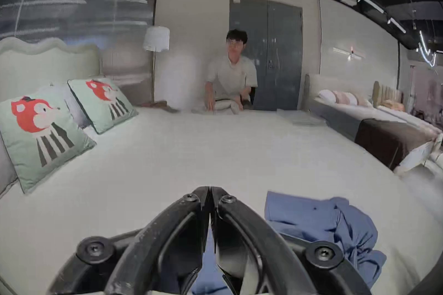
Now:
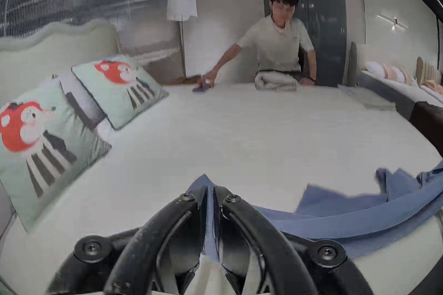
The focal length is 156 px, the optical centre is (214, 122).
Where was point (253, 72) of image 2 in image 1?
[214, 100]
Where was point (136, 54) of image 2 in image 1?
[114, 76]
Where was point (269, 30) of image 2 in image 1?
[224, 65]
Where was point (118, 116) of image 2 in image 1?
[100, 124]
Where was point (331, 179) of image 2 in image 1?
[239, 163]
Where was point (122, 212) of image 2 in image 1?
[106, 175]
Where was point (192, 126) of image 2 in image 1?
[154, 134]
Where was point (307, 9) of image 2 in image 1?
[267, 44]
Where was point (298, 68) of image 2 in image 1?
[247, 98]
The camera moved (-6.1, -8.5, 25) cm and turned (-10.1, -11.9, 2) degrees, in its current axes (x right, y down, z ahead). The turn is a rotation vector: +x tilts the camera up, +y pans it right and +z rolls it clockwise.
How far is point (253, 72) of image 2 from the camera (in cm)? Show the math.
In image 1: (214, 100)
Lens distortion: small
Corrected for the turn = (214, 100) rotated by (10.1, 11.9, -2) degrees = (246, 69)
Disparity in x = 246 - 253 = -7 px, too small to triangulate
Depth: about 227.7 cm
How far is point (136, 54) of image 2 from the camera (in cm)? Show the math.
In image 1: (114, 76)
Lens distortion: too large to triangulate
Depth: about 136.5 cm
